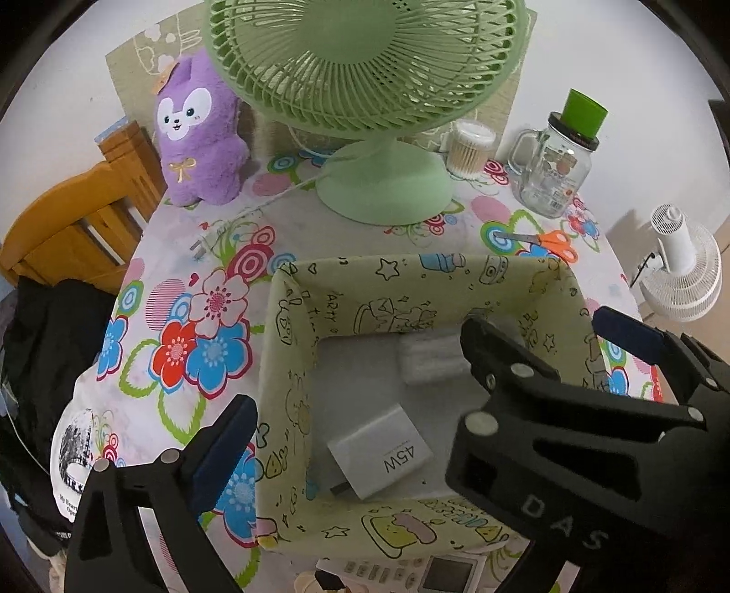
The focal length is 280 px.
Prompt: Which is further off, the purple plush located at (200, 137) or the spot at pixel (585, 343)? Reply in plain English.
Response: Farther: the purple plush located at (200, 137)

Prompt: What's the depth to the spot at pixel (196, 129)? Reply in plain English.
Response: I'd estimate 22.4 centimetres.

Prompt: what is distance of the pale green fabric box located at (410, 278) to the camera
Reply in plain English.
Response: That's 15.9 centimetres.

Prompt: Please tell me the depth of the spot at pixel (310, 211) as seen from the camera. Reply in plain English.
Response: I'd estimate 30.4 centimetres.

